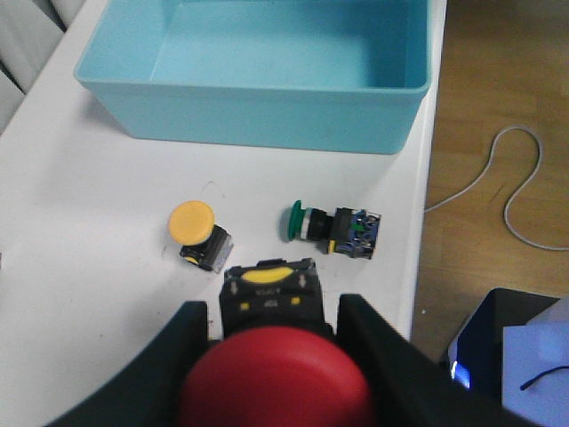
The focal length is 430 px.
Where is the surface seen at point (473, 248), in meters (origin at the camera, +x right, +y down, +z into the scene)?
(0.471, 0.136, 1.096)

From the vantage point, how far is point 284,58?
0.504 meters

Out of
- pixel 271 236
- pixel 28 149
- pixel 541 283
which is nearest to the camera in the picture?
pixel 271 236

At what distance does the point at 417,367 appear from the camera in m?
0.072

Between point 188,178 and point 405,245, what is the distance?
22.2 centimetres

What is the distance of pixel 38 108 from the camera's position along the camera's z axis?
1.679 ft

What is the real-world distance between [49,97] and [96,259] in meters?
0.228

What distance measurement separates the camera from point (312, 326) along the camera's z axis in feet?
0.311

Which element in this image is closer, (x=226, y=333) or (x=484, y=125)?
(x=226, y=333)

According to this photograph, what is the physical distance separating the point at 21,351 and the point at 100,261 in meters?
0.095

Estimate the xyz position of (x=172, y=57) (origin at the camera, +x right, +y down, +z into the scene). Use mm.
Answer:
(-134, -163, 523)

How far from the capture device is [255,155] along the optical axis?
0.449 m

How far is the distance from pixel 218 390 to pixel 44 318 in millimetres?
377

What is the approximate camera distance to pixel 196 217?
336 mm

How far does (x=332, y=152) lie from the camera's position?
1.434 feet

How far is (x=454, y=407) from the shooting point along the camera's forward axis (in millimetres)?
61

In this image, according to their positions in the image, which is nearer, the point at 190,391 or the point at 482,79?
the point at 190,391

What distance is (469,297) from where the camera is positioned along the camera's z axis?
1.046 meters

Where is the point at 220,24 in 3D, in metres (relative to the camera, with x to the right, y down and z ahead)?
(-0.079, -0.210, 0.542)

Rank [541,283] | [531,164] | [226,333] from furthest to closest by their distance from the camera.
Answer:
[531,164]
[541,283]
[226,333]

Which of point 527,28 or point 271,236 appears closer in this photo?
point 271,236

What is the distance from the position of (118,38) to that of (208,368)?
0.441 metres

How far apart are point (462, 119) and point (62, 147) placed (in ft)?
3.623
